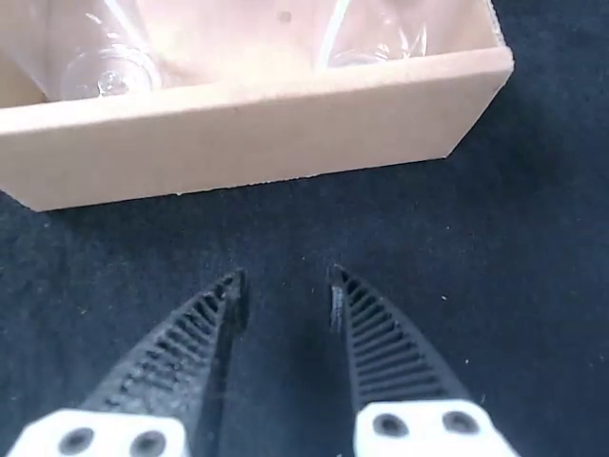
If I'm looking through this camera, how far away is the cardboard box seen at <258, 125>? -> 5.5 inches
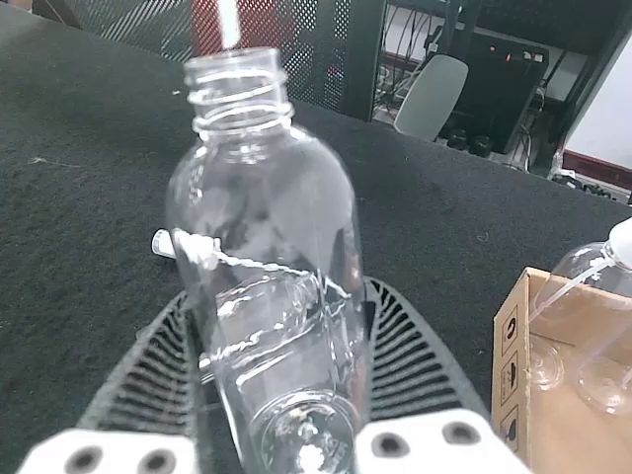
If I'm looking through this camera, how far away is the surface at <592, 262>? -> 9.6 inches
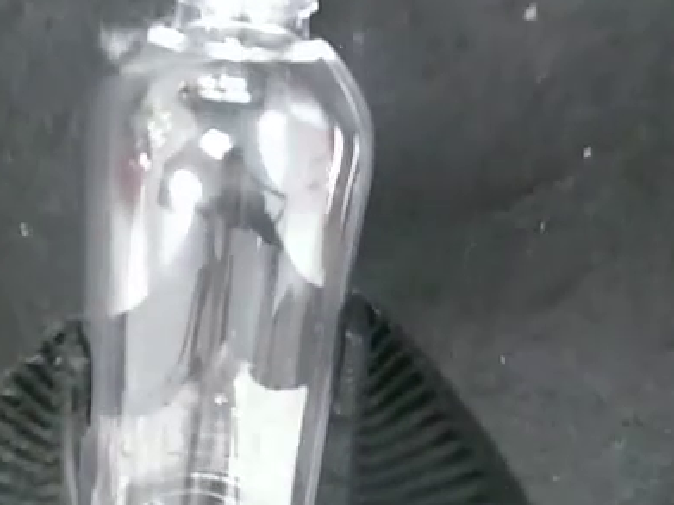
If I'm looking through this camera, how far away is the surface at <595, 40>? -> 5.1 inches
